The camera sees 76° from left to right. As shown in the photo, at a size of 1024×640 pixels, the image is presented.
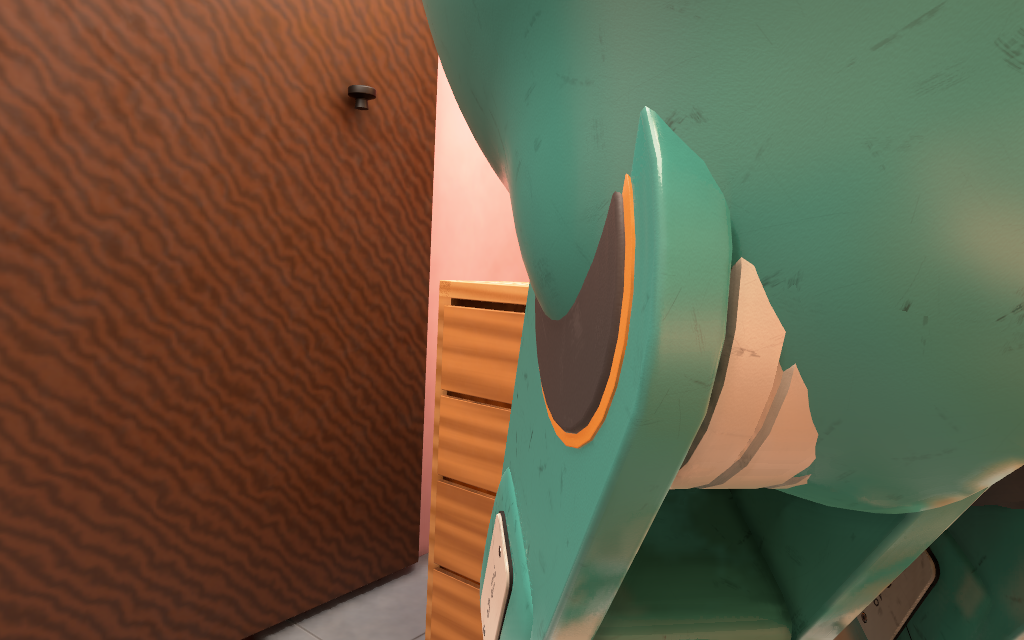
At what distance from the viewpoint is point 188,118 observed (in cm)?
108.9

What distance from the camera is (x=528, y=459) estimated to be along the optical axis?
237 mm

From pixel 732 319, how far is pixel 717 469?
4.2cm

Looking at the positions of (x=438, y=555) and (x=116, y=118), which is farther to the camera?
(x=438, y=555)

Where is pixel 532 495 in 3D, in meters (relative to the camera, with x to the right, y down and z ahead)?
(0.007, 0.061, 0.228)

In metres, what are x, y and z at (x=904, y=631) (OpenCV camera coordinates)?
(0.172, 0.137, 0.290)

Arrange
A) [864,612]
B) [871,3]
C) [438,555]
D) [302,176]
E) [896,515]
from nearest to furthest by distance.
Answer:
[871,3] < [896,515] < [864,612] < [438,555] < [302,176]

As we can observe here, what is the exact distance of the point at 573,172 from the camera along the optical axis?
0.16m

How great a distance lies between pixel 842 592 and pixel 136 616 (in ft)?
4.00

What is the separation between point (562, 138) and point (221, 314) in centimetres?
113.1

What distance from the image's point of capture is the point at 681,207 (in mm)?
131

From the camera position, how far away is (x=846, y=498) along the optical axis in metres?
0.17

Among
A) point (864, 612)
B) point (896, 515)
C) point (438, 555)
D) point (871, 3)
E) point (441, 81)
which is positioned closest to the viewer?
point (871, 3)

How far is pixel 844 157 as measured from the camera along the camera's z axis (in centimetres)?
12.1

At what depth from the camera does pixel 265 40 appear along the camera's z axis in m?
1.18

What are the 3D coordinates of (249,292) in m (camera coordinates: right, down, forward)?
(-0.478, -0.050, 1.201)

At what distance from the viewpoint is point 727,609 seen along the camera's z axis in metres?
0.23

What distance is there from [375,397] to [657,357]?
1.38 meters

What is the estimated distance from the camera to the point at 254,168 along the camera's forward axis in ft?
3.90

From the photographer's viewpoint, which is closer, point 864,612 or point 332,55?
point 864,612

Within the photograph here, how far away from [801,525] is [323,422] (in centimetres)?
123.9

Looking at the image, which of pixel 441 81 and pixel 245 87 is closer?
pixel 245 87

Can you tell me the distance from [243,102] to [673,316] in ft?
3.97
